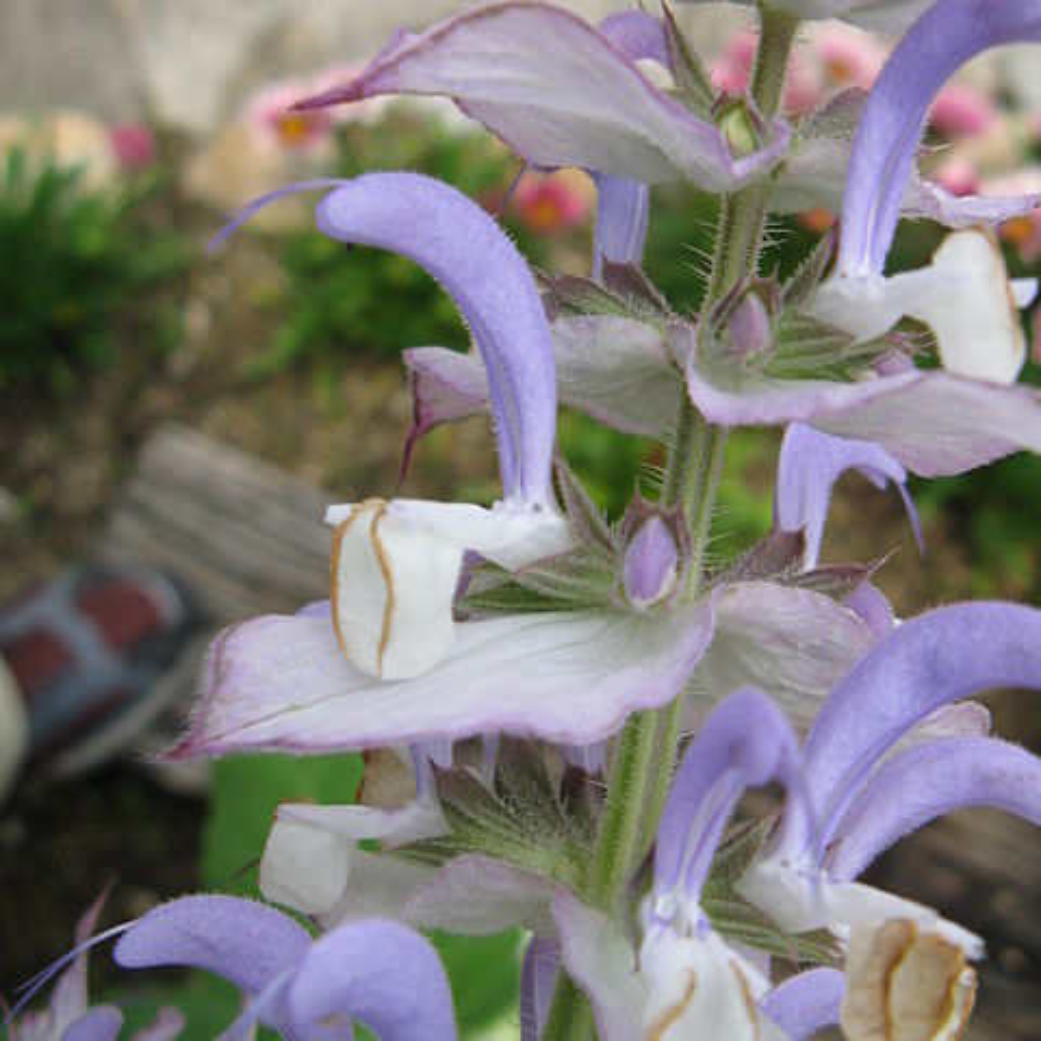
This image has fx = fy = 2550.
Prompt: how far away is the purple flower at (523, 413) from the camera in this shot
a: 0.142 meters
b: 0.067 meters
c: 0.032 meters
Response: a

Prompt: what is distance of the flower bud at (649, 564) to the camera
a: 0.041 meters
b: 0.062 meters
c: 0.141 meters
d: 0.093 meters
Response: c

